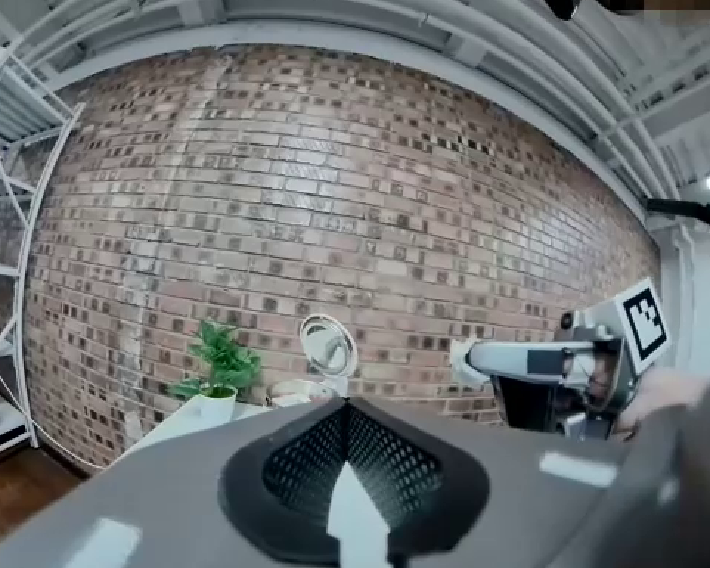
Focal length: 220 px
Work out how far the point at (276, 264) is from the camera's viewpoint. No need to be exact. Around 689mm.
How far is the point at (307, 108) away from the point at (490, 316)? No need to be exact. Around 1108mm.
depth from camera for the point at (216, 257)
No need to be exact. Around 652mm.
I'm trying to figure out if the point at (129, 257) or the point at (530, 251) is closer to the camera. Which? The point at (129, 257).
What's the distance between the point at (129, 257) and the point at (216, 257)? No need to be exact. Around 373mm.
